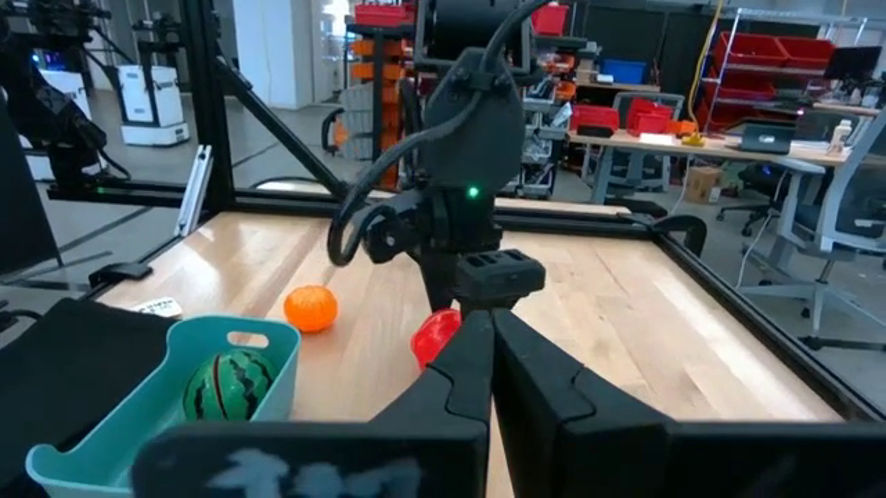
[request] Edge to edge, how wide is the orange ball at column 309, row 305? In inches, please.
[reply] Approximately 2.0 inches.
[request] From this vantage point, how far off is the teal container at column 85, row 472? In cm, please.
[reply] 25.9 centimetres from the camera.
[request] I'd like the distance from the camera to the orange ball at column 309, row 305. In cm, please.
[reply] 43.6 centimetres, roughly.
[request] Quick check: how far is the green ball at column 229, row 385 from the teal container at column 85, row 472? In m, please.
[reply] The distance is about 0.086 metres.
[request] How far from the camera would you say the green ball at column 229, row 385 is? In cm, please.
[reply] About 29.4 centimetres from the camera.
